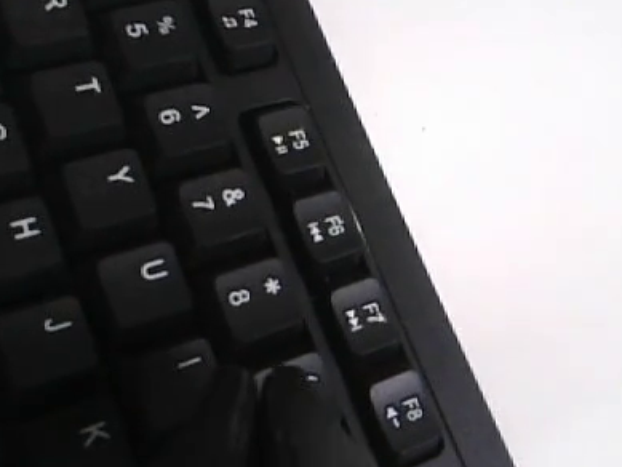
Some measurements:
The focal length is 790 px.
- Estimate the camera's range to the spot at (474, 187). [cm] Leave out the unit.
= 20.5
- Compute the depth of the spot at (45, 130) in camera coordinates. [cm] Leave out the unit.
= 14.2
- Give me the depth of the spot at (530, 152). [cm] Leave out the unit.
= 21.5
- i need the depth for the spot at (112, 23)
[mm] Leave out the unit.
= 154
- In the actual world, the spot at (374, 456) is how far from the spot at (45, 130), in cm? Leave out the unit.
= 8.6
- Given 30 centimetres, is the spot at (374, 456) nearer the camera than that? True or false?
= true
